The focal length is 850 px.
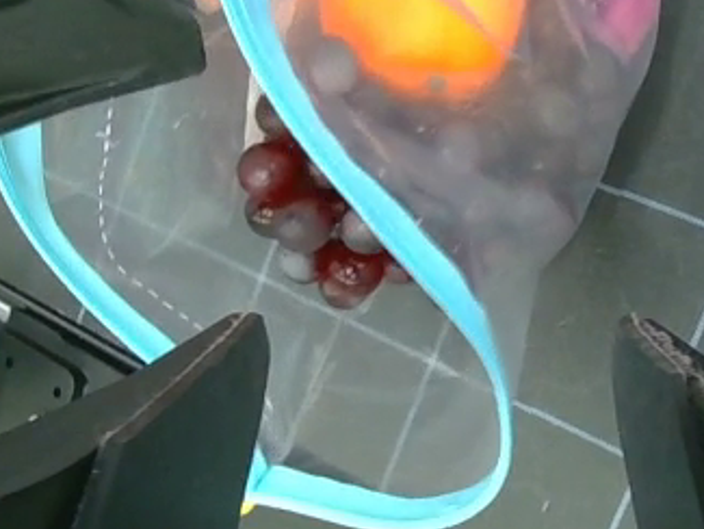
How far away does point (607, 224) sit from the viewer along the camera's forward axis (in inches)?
14.71

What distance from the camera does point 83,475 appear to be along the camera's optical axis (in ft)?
0.263

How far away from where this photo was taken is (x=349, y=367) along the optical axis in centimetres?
43.3

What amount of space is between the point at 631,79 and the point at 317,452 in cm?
24.0

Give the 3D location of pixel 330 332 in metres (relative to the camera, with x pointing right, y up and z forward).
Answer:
(-0.010, -0.034, 0.438)

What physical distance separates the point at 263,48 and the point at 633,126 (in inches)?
10.33

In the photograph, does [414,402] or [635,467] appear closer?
[635,467]

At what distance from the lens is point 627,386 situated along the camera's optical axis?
13.5 cm

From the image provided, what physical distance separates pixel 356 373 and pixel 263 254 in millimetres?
81

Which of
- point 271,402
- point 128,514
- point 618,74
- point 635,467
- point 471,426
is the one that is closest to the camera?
point 128,514

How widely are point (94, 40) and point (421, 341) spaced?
275mm

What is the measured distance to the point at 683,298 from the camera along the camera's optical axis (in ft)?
1.177

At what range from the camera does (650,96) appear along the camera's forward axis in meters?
0.364

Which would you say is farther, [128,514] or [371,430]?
[371,430]

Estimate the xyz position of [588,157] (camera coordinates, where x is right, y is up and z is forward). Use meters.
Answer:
(0.103, 0.047, 0.362)

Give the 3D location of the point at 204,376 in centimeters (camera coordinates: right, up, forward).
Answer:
(-1.9, -1.4, 11.3)

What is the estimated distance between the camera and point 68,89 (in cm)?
17.0

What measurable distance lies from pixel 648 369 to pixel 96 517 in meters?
0.077

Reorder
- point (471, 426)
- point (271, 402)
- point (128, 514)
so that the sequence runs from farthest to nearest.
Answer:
point (271, 402)
point (471, 426)
point (128, 514)

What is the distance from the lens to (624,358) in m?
0.138

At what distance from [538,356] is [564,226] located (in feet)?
0.205

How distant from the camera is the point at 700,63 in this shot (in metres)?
0.353

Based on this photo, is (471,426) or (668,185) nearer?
(668,185)
